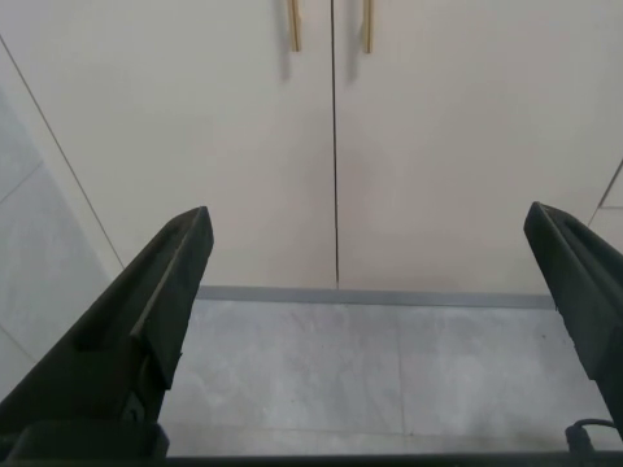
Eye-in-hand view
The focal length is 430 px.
Could you figure out which of the spot at pixel 65,234 and the cabinet doors at 335,143 is farther away?

the spot at pixel 65,234

Can you tell how much farther the camera is from the spot at pixel 419,321 than from the spot at pixel 8,357, in inches?

around 9.9 inches

How far do you reckon the cabinet doors at 335,143 is from the spot at pixel 444,317, in inches?

around 18.6 inches

What's the depth to the spot at pixel 500,418, in inches?

around 27.2 inches

At what distance from the camera does the spot at pixel 444,317 appear, in inches?

around 32.7 inches

Give the depth of the spot at pixel 39,227 relative to the camera. Use inches.

around 23.9 inches

is the spot at pixel 62,125 closer than 10 inches to the camera
Write 1 for yes and 0 for no.

0

